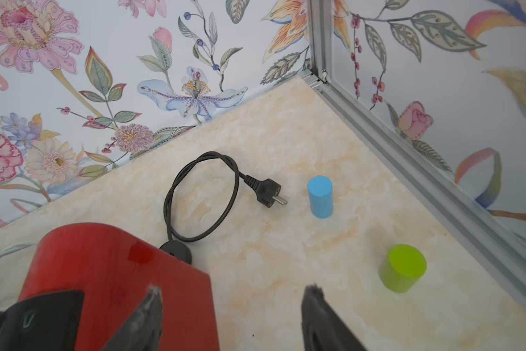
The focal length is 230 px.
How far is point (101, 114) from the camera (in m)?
0.495
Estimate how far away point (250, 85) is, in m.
0.545
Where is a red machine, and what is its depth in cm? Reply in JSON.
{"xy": [90, 258], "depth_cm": 17.7}
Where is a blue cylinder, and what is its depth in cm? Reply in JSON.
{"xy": [320, 185], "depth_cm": 28.8}
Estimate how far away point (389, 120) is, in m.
0.408
